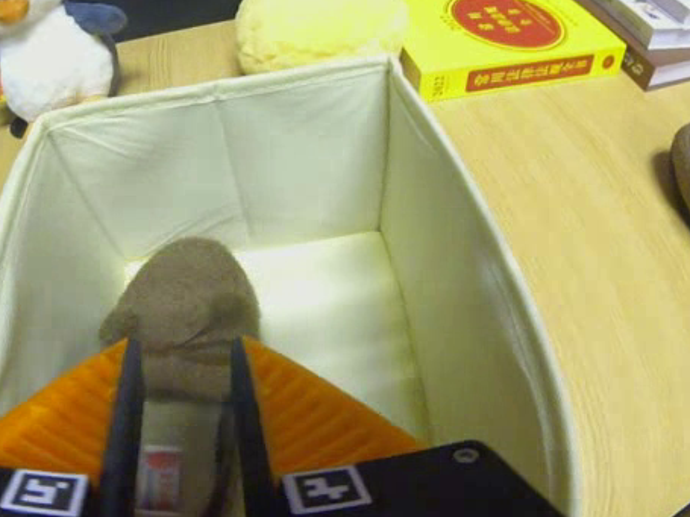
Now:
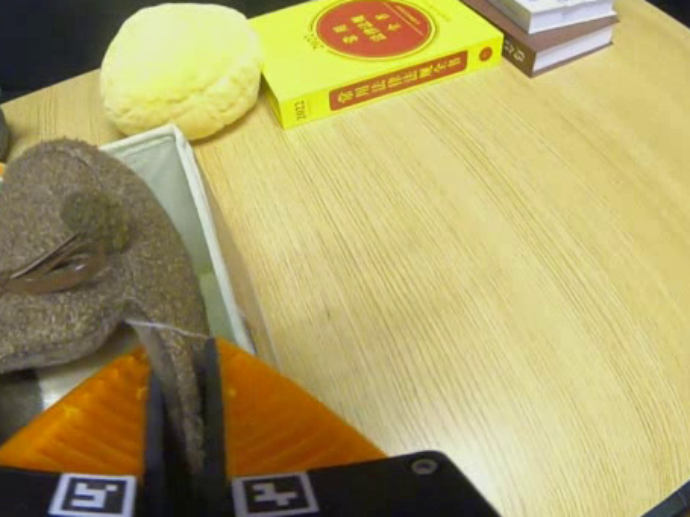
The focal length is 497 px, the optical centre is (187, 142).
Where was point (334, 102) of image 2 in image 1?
[471, 83]
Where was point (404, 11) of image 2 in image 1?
[533, 9]
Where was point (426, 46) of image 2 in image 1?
[556, 45]
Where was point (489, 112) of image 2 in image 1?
[609, 117]
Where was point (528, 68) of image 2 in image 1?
[644, 82]
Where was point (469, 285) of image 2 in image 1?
[594, 273]
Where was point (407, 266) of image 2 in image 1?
[539, 248]
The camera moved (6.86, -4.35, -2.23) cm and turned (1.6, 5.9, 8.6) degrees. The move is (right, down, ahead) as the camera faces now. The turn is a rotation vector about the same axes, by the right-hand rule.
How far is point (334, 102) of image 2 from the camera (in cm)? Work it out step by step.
Same point in image 1: (471, 83)
Lens distortion: too large to triangulate
Depth by eye ~ 46.0 cm
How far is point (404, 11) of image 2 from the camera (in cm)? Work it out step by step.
Same point in image 1: (533, 9)
Lens distortion: too large to triangulate
Depth by eye ~ 51.1 cm
